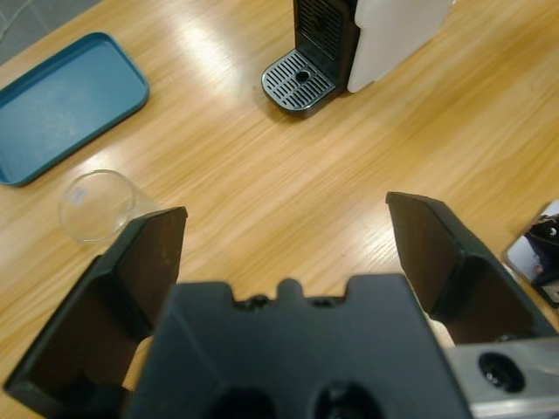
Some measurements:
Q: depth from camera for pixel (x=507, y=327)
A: 6.3 cm
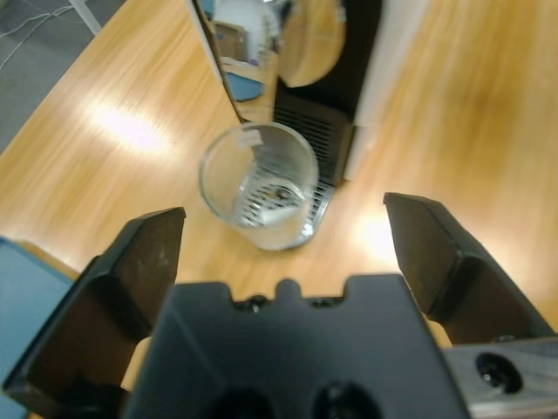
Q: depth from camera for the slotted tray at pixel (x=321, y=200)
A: 23.3 cm
